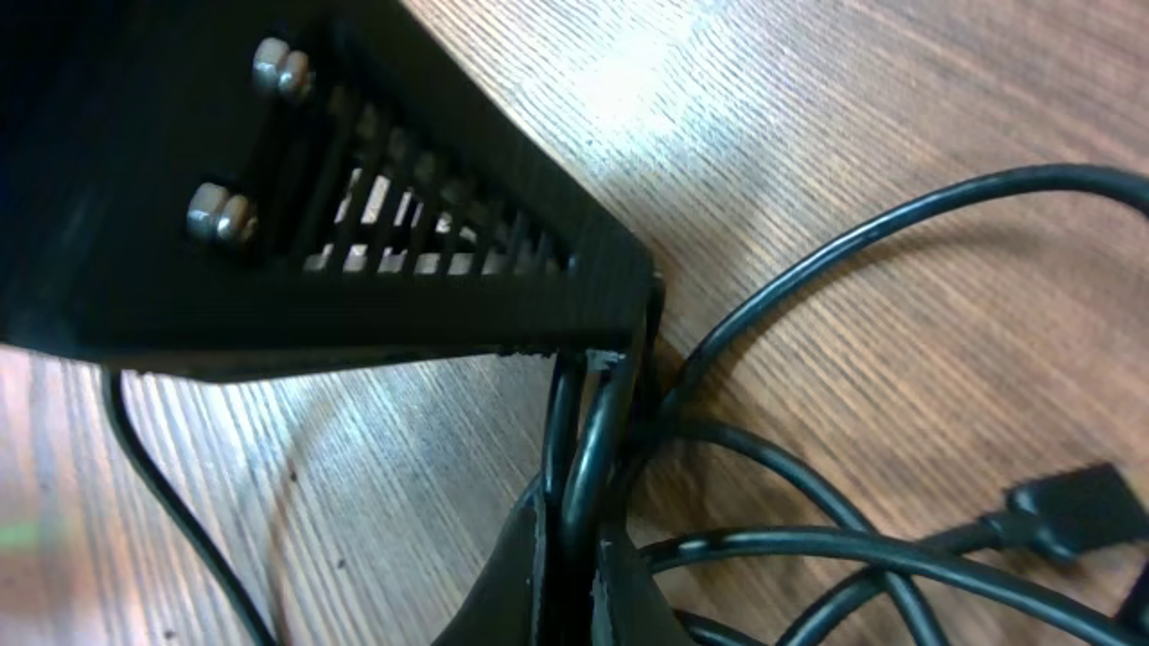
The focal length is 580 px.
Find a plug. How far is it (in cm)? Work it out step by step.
Position in the image: (1083, 508)
Edges: (1027, 528), (1134, 495)
Span in pixels = sqrt((1134 - 1027)**2 + (528 - 495)**2) = 112 px
Physical span ~ 2.1 cm
Depth = focal length * physical span / span in pixels = 580 * 2.1 / 112 = 10.9 cm
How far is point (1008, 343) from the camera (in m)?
0.134
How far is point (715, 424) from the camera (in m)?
0.149
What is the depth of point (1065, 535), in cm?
11.6
